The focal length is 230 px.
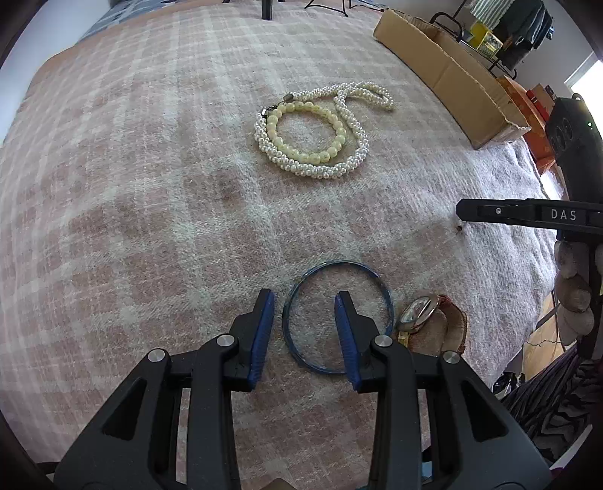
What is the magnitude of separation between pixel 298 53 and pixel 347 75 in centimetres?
6.0

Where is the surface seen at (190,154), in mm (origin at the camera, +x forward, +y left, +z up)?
(136, 76, 56)

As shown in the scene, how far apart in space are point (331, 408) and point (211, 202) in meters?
0.14

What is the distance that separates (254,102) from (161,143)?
7.9 centimetres

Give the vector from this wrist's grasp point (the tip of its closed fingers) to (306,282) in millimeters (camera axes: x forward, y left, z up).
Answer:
(0, -2, 10)

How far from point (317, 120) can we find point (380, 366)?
0.555 ft

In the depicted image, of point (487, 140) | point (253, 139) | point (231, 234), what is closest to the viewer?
point (231, 234)

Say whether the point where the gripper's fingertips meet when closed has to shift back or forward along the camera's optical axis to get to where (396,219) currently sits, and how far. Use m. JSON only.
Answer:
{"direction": "forward", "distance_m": 0.024}

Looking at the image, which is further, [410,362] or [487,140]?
[487,140]

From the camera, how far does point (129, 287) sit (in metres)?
0.11

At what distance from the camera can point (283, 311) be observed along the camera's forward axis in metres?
0.12

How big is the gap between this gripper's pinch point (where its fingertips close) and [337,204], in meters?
0.06

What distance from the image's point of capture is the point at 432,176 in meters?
0.18

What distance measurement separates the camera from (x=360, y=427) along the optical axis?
10.8 cm

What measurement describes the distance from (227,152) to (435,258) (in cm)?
16.6

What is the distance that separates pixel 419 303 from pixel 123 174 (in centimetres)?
21.7

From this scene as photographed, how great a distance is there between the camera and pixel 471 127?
20.4 centimetres

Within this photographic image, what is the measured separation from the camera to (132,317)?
0.333 feet

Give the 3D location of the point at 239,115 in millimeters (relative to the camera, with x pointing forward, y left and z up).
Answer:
(154, 48, 93)

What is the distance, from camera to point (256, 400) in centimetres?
10.5

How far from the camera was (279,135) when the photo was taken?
155 millimetres

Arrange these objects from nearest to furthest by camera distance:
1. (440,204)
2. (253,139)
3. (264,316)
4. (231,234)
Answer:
(264,316) < (231,234) < (253,139) < (440,204)

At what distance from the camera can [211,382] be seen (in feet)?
0.18

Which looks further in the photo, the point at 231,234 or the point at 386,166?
the point at 386,166

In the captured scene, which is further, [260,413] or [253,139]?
[253,139]

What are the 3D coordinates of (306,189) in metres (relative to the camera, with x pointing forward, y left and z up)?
(0.147, -0.003, 0.031)

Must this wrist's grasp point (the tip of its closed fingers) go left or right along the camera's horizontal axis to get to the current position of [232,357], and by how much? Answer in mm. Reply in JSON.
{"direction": "left", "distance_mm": 24}
